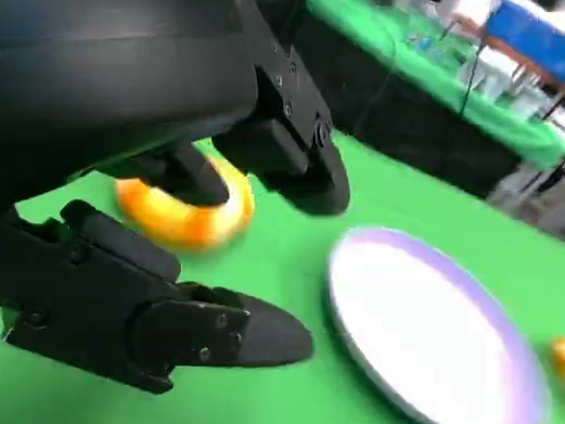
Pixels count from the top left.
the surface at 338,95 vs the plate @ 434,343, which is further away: The surface at 338,95 sits farther back.
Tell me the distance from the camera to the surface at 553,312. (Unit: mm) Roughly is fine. Looks like 522 mm.
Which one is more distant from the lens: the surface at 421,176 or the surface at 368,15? The surface at 368,15 is further.
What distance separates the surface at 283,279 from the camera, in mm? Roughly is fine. Around 335 mm.
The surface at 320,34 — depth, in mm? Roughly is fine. Roughly 875 mm.
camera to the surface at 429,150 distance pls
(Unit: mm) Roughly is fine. It's roughly 1037 mm from the lens.
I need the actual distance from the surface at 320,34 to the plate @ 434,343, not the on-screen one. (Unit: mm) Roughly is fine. It's about 700 mm.
